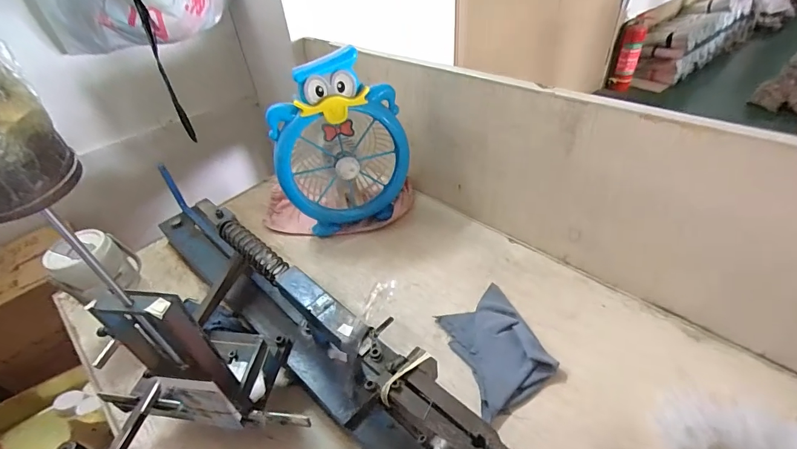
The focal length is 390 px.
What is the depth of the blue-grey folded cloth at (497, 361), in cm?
52.9
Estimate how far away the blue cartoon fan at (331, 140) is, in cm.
70.2
